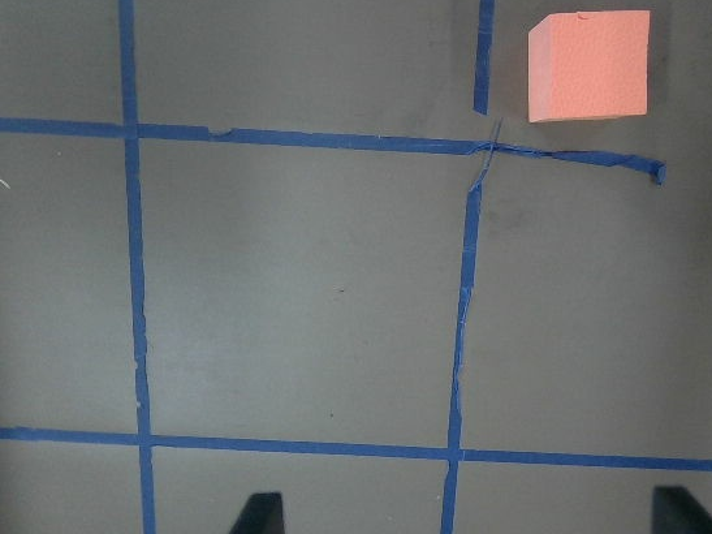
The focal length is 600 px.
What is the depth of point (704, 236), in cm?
44.2
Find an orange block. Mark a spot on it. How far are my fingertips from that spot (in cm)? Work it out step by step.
Where the fingertips would meet: pixel (464, 503), depth ≈ 16.0 cm
Orange block: pixel (588, 56), depth ≈ 35.4 cm
Ahead = object depth - fingertip depth = 35.4 - 16.0 = 19.4 cm
Right of the fingertips ≈ 8.8 cm
Down from the fingertips ≈ -19.2 cm
Straight-line distance = sqrt(ahead^2 + right^2 + down^2) = sqrt(19.4^2 + 8.8^2 + (-19.2)^2) = 28.7 cm
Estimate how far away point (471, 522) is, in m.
0.497
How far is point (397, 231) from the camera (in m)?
0.440
